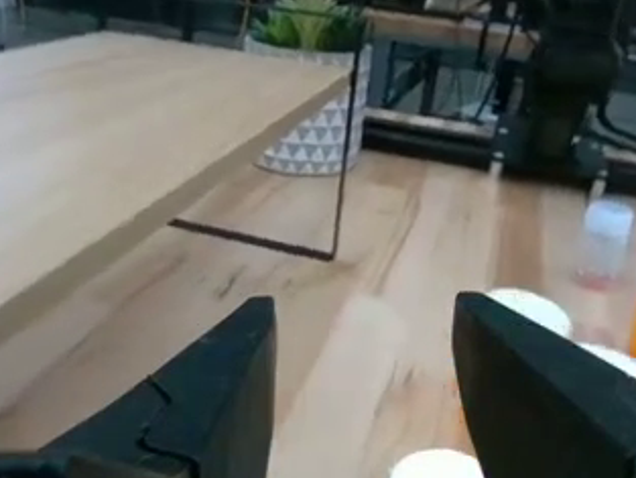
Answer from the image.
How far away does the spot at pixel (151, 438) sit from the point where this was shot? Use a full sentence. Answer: The spot at pixel (151, 438) is at a depth of 6.1 centimetres.
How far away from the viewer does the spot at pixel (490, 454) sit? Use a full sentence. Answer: The camera is separated from the spot at pixel (490, 454) by 9.2 centimetres.
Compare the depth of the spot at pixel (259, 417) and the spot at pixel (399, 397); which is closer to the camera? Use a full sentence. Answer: Between the spot at pixel (259, 417) and the spot at pixel (399, 397), the one closer to the camera is the spot at pixel (259, 417).
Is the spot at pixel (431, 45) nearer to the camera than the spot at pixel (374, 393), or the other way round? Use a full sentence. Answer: Between the spot at pixel (431, 45) and the spot at pixel (374, 393), the nearer to the camera turns out to be the spot at pixel (374, 393).
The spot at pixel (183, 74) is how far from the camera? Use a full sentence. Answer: The z-distance from the camera to the spot at pixel (183, 74) is 38.5 centimetres.
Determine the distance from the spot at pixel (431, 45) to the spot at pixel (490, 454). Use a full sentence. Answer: Between the spot at pixel (431, 45) and the spot at pixel (490, 454), the distance is 193.0 centimetres.
